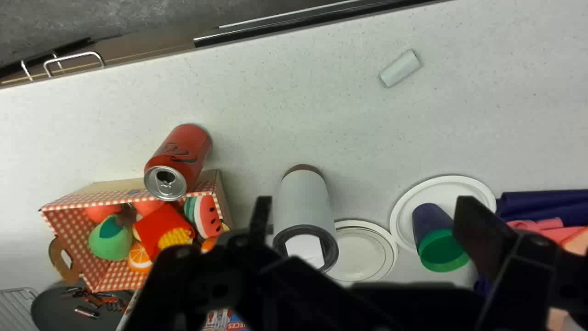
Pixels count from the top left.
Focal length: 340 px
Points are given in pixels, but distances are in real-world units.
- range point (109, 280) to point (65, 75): 0.341 m
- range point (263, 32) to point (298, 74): 0.087 m
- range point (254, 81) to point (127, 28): 1.141 m
